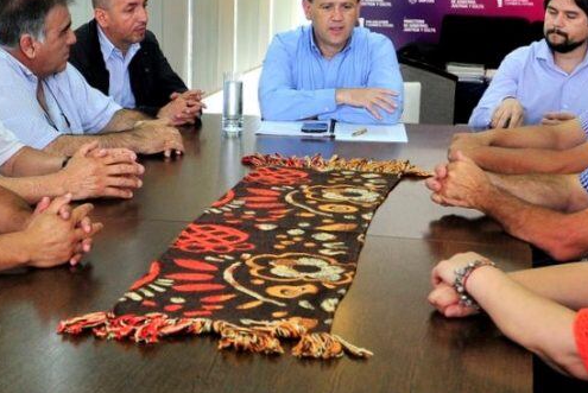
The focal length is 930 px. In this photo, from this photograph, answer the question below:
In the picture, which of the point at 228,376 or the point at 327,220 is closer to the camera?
the point at 228,376

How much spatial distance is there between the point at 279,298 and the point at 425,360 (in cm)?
34

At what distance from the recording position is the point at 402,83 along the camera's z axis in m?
4.17

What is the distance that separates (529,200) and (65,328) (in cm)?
147

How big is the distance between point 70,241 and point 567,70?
2984 millimetres

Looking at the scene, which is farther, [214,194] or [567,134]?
[567,134]

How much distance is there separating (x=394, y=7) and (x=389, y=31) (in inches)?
9.6

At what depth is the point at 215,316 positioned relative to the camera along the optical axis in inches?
62.6

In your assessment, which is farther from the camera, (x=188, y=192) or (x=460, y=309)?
(x=188, y=192)

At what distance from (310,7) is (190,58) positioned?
3574mm

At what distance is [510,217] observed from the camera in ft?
7.31

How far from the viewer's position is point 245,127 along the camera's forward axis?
3670 mm

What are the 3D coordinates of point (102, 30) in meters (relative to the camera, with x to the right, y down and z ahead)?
(-0.84, -0.73, 4.15)

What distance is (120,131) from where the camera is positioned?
3.36 metres

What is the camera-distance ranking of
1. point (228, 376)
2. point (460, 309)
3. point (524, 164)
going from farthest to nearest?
1. point (524, 164)
2. point (460, 309)
3. point (228, 376)

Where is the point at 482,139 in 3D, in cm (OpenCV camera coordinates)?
(67, -20, 329)

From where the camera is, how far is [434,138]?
3485 mm

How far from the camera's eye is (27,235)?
185 cm

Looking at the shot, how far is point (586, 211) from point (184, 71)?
5567 millimetres

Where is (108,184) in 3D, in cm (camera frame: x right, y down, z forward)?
(-48, -3, 245)

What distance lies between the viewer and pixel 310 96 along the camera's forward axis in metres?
3.74

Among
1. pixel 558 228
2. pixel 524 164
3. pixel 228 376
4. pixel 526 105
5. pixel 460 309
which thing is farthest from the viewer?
pixel 526 105

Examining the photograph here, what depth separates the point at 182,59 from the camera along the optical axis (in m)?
7.33
